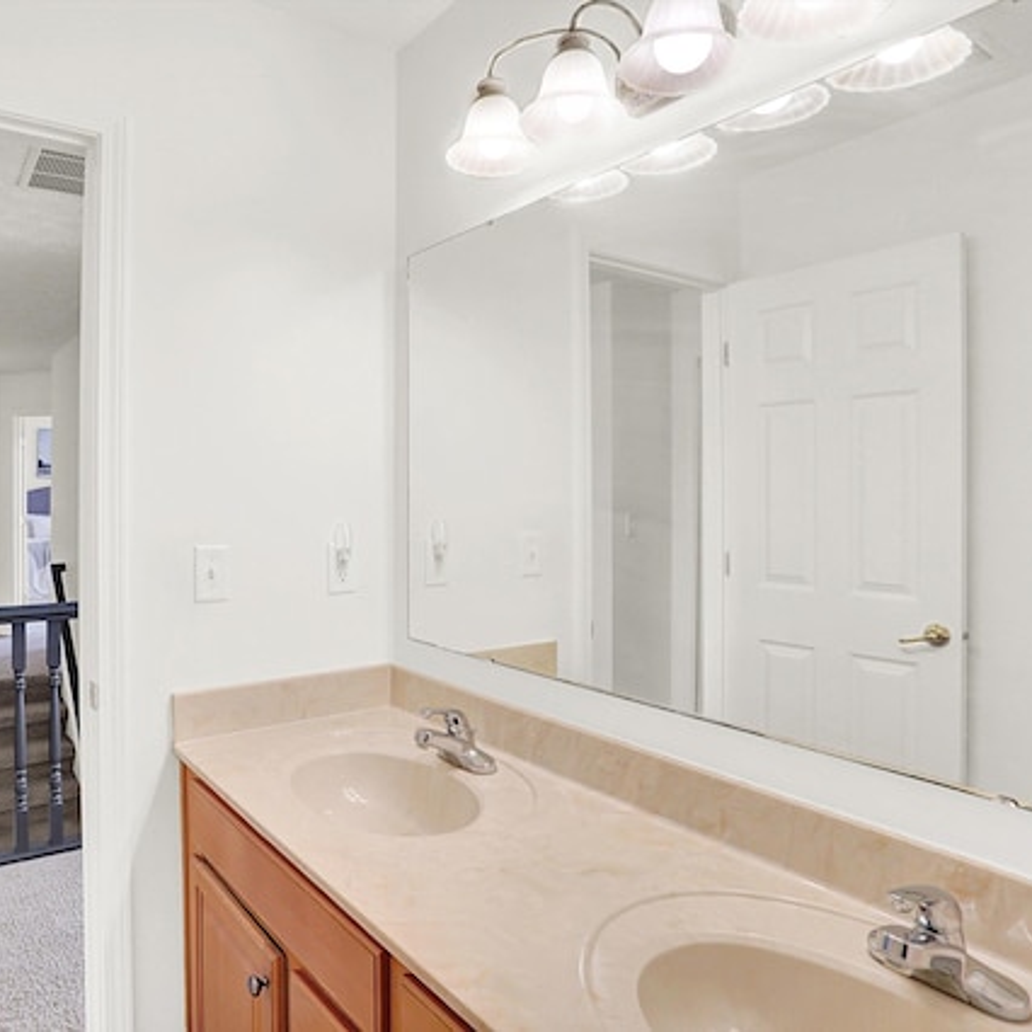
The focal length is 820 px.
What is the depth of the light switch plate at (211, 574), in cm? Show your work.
Opposite edges: (211, 545), (211, 603)
True size ≈ 12.3 cm
Apparent size = 603 − 545 = 58 px
Distance from the camera = focal length × true size ÷ apparent size = 820 × 12.3 ÷ 58 = 173.9 cm
